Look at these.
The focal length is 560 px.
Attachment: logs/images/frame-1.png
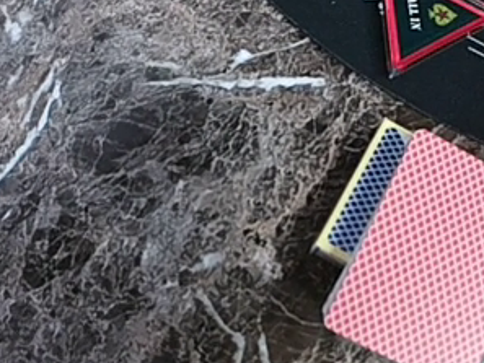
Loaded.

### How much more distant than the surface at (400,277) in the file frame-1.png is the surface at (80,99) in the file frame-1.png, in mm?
Approx. 66 millimeters

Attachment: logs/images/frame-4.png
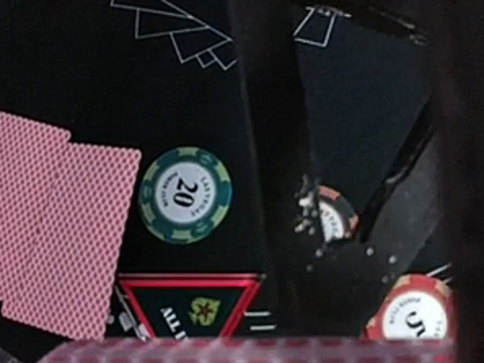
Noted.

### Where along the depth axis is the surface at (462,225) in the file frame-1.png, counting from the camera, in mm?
Approx. 208 millimeters

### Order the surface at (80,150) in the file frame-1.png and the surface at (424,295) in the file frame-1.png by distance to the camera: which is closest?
The surface at (424,295) in the file frame-1.png

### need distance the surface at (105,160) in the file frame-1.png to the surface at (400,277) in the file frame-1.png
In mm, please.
Approx. 146 millimeters

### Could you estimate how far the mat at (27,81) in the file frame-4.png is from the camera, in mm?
Approx. 275 millimeters

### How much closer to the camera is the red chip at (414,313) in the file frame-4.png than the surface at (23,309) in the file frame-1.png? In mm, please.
40 millimeters

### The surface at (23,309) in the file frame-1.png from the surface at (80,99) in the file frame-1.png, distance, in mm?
Approx. 106 millimeters

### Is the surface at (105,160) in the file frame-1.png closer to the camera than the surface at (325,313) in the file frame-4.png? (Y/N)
N

